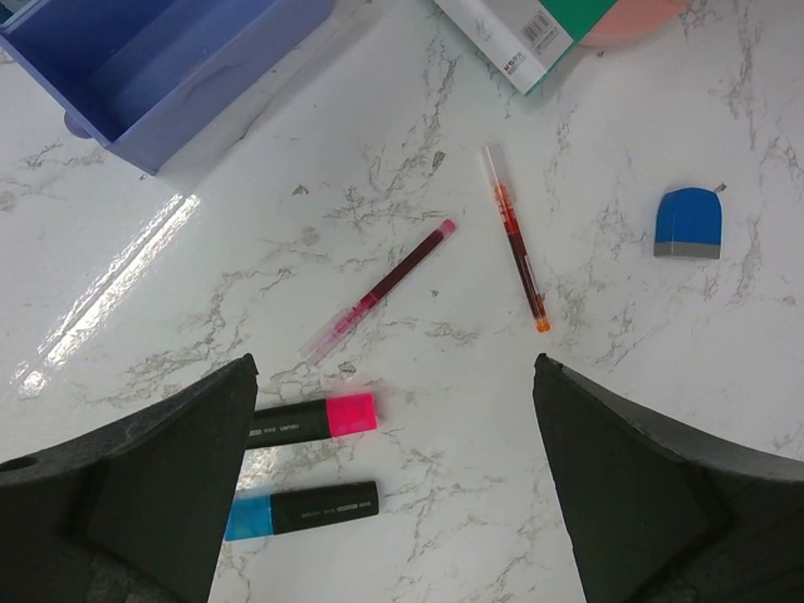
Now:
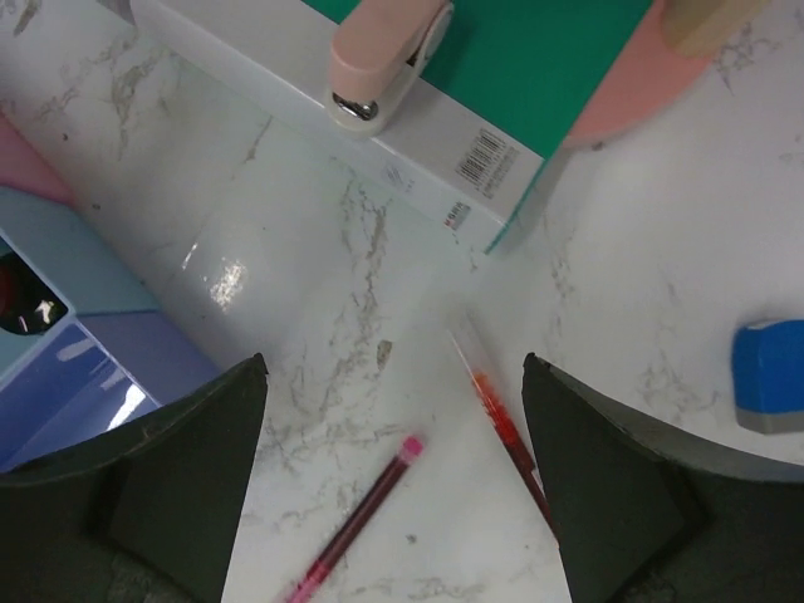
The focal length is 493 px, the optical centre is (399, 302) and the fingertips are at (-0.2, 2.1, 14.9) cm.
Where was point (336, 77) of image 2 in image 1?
out of view
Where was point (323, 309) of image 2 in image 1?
[401, 121]
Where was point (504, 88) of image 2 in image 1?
out of view
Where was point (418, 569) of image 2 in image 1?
[436, 315]
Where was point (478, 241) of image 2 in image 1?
[517, 93]
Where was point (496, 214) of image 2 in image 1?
[541, 65]
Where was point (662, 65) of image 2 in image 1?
[652, 3]
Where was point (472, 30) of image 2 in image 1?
out of view
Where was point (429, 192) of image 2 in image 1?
[502, 40]
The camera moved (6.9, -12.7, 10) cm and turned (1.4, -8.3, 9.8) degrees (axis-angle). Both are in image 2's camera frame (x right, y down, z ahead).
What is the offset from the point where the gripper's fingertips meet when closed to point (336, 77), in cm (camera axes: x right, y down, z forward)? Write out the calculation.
Same point in image 1: out of view, so can't triangulate
Depth: about 17.3 cm
Right of the camera = (x - centre x) * depth / focal length = (336 - 399) * 17.3 / 493 = -2.2 cm
Down from the camera = (y - centre y) * depth / focal length = (77 - 302) * 17.3 / 493 = -7.9 cm
Offset = (right, down, depth) - fingertips = (-2.2, -7.9, 17.3) - (-0.2, 2.1, 14.9) = (-2.0, -10.0, 2.4) cm
Between the fingers? no
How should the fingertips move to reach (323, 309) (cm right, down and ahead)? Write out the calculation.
Same point in image 1: (401, 121)
Lens distortion: small
With the camera's turn undone = (401, 121) rotated by (-1.4, 8.3, -9.8) degrees = (442, 130)
Disparity in y = 130 - 309 = -179 px
Pixels from centre = 130 - 302 = -172 px
Depth = (focal length * move down - pixels from centre * move ahead) / disparity = (493 * (-12.7) - (-172) * 10) / (-179) = (-6261.1 - (-1720)) / (-179) = -4541.1 / (-179) = 25.4 cm
Right of the camera = (x - centre x) * depth / focal length = (323 - 399) * 25.4 / 493 = -3.9 cm
Down from the camera = (y - centre y) * depth / focal length = (309 - 302) * 25.4 / 493 = 0.4 cm
Offset = (right, down, depth) - fingertips = (-3.9, 0.4, 25.4) - (-0.2, 2.1, 14.9) = (-3.7, -1.7, 10.5) cm
Between the fingers? no
